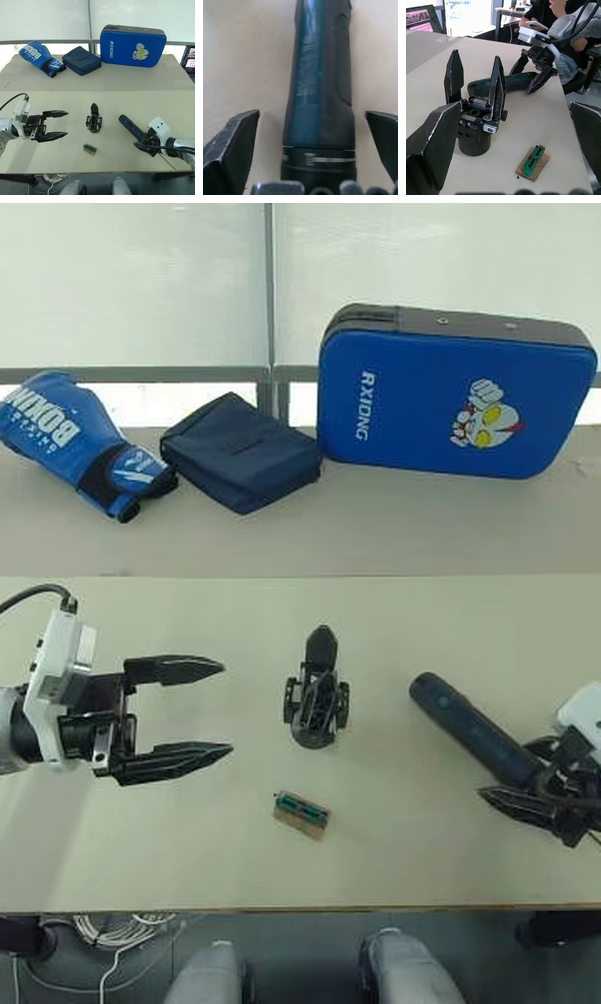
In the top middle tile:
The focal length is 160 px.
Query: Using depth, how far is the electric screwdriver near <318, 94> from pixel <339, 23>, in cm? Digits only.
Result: 4.9
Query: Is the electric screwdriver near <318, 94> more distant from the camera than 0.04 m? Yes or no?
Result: yes
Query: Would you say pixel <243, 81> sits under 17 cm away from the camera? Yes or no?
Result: yes
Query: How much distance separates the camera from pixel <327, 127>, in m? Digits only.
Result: 0.075
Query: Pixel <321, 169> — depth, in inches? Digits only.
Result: 2.8
